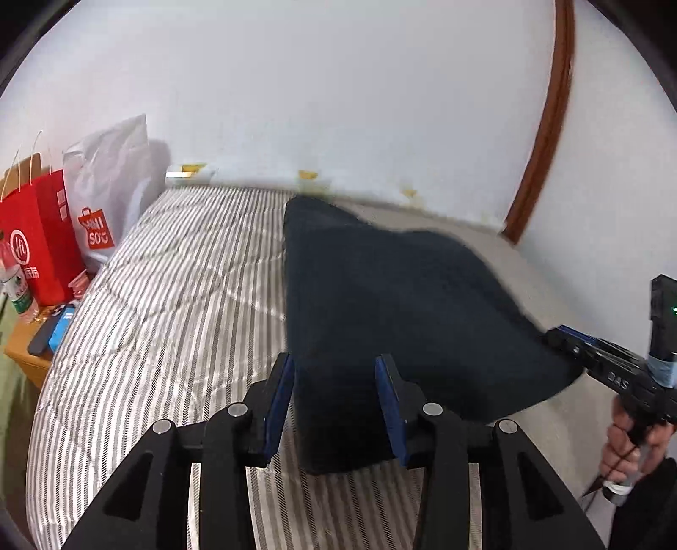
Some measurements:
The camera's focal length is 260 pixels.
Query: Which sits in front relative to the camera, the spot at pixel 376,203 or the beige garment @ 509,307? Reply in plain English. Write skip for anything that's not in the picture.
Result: skip
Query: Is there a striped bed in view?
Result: yes
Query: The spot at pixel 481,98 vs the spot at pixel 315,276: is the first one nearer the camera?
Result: no
